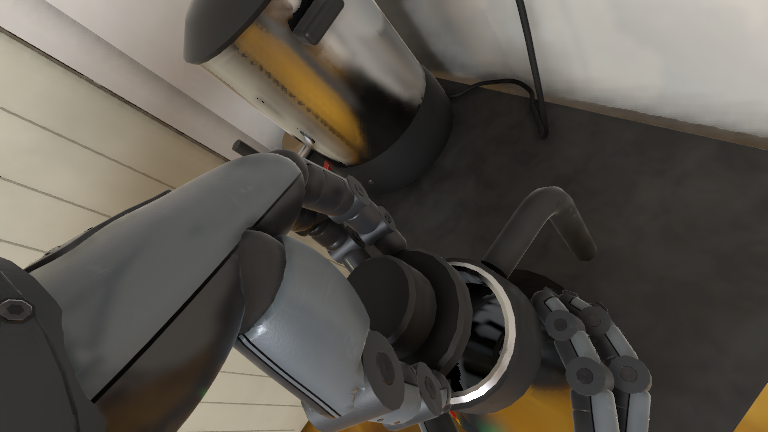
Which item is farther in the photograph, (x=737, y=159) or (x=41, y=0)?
(x=41, y=0)

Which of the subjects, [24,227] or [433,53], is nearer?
[433,53]

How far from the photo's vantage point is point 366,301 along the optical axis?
0.537 feet

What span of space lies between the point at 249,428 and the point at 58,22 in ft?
4.070

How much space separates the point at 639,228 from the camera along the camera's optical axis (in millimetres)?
347

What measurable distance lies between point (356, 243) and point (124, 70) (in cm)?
68.2

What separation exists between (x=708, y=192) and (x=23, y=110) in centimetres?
94.5

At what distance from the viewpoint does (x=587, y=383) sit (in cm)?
17.2

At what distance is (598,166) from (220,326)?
421mm

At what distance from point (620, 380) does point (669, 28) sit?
0.281 meters

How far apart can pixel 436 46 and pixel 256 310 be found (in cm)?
56.1

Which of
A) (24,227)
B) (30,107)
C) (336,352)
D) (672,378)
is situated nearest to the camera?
(336,352)

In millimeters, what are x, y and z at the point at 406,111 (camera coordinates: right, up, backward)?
(29, 133, -469)

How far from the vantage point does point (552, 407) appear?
20.2 centimetres

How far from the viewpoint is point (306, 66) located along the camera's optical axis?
14.80 inches

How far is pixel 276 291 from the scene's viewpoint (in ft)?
0.276

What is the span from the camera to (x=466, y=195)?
475 millimetres

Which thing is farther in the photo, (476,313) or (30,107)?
(30,107)

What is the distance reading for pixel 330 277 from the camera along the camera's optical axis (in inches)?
3.64

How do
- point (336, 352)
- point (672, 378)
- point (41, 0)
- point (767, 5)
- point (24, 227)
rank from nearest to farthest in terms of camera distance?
1. point (336, 352)
2. point (767, 5)
3. point (672, 378)
4. point (41, 0)
5. point (24, 227)

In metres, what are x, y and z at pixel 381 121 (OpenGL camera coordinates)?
(-0.003, 0.116, -0.454)

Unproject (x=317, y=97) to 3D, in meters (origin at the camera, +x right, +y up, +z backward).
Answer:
(-0.073, 0.130, -0.405)

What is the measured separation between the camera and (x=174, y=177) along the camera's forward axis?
31.26 inches
